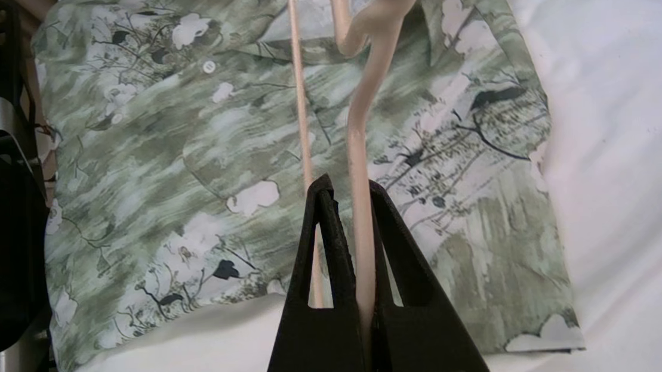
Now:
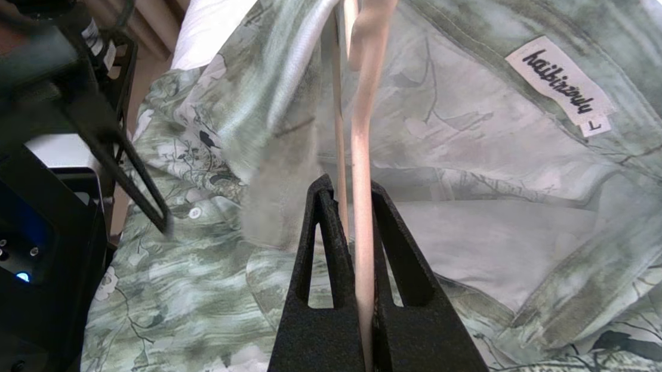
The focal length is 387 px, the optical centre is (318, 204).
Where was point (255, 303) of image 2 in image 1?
[196, 179]
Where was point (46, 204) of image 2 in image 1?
out of view
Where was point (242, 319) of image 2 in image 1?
[187, 196]
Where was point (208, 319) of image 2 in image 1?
[157, 207]
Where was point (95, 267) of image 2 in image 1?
[40, 220]
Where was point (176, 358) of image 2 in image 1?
[134, 247]
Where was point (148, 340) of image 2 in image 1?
[105, 245]
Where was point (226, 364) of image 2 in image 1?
[180, 234]
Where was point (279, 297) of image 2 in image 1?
[218, 168]
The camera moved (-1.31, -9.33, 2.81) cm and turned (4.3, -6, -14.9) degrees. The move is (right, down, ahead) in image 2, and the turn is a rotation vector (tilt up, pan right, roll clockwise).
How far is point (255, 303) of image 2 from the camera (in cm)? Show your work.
In image 1: (196, 179)
Lens distortion: small
Without the rotation = (196, 179) rotated by (-4.3, 6, 14.9) degrees = (246, 184)
Parallax in y = 184 - 303 = -119 px
Pixels from centre = 184 - 204 = -20 px
Depth = (focal length * move down - pixels from centre * move ahead) / parallax = (387 * (-9.33) - (-20) * 2.81) / (-119) = (-3610.71 - (-56.2)) / (-119) = -3554.51 / (-119) = 29.9 cm
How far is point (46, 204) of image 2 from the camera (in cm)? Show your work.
In image 1: out of view, so can't triangulate
Estimated depth: about 35.8 cm
